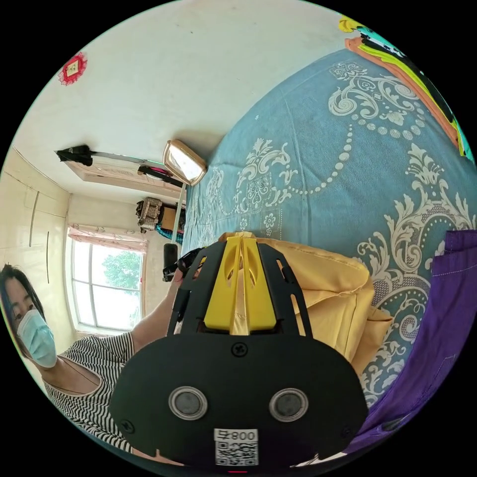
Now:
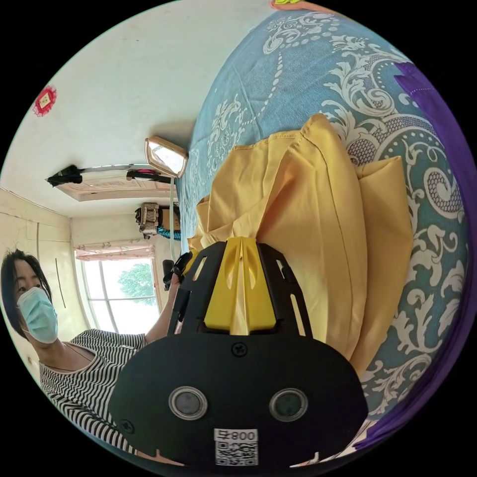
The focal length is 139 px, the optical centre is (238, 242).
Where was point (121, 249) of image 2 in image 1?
[115, 237]
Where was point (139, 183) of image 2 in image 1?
[148, 178]
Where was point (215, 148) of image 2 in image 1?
[248, 188]
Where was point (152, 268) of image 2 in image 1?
[142, 262]
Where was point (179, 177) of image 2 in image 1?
[191, 185]
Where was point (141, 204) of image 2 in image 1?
[144, 197]
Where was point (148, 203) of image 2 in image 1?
[152, 199]
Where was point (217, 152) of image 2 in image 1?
[250, 194]
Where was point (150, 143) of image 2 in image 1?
[172, 146]
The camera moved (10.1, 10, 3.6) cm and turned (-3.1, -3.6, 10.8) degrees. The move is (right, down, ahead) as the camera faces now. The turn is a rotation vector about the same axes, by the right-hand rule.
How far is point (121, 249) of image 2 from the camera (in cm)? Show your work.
Match in image 1: (115, 237)
Lens distortion: too large to triangulate
Depth by eye: about 269.4 cm
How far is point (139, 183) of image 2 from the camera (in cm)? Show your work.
Match in image 1: (148, 178)
Lens distortion: too large to triangulate
Depth by eye: about 158.4 cm
